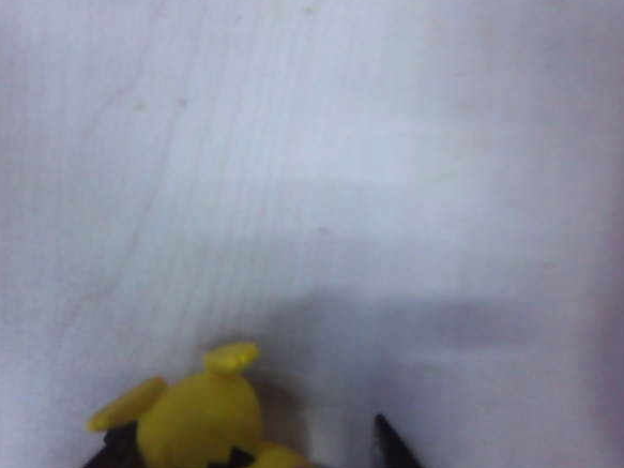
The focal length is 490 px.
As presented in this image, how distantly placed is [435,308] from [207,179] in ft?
0.21

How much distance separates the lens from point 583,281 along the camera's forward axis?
12.5cm

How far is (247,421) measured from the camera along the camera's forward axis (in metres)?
0.09

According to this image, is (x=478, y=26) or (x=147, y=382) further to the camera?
(x=478, y=26)

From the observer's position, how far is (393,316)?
0.12 meters

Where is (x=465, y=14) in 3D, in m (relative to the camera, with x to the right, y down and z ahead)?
(0.040, -0.057, 0.127)

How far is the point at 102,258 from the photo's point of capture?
0.11m

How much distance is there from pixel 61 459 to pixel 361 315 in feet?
0.25

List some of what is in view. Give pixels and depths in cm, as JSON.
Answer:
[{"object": "yellow doll", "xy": [202, 427], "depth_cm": 8.9}]

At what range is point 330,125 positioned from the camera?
0.398 ft

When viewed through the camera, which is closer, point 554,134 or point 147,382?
point 147,382

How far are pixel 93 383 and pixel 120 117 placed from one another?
62 millimetres

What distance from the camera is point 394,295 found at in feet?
0.39

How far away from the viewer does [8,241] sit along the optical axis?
112mm

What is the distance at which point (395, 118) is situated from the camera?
0.12 meters

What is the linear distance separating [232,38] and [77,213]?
56mm

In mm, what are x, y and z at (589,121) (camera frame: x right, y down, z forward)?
(72, -29, 128)
